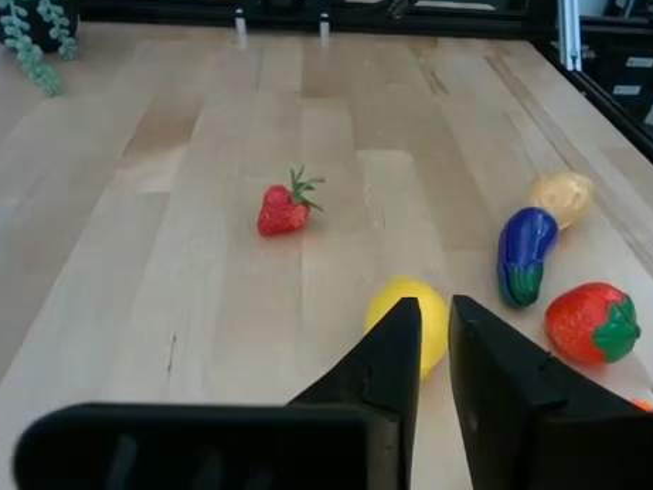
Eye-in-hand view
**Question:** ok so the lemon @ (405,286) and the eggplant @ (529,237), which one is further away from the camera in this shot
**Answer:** The eggplant, it's more distant.

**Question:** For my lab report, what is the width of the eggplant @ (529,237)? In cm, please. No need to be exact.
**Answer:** That'd be about 3 cm.

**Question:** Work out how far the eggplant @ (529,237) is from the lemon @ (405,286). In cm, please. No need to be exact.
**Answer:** Best guess: 10 cm.

